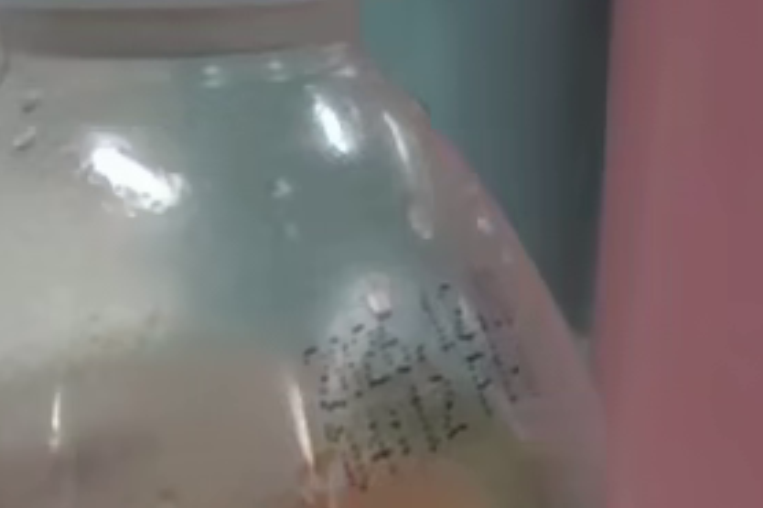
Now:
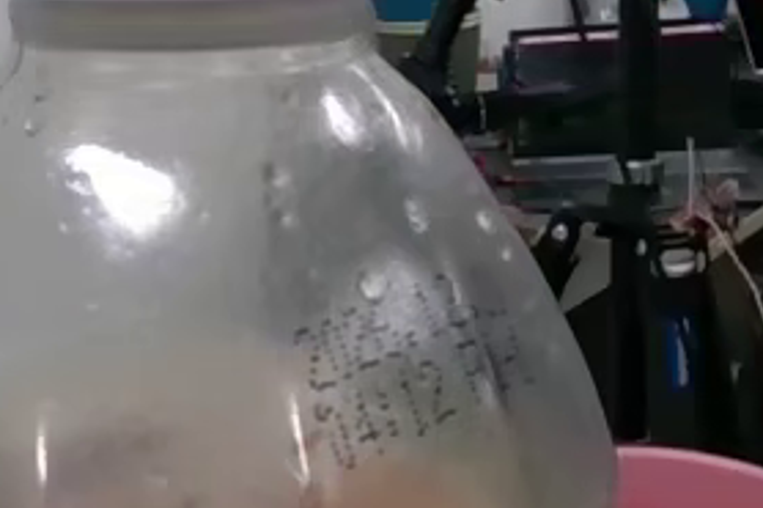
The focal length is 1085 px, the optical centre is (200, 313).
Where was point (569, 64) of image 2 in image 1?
out of view
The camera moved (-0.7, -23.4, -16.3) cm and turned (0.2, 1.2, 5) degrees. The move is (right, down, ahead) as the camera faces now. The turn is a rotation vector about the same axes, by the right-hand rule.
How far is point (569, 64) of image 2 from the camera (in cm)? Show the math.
Match in image 1: out of view, so can't triangulate
Depth ≈ 182.8 cm
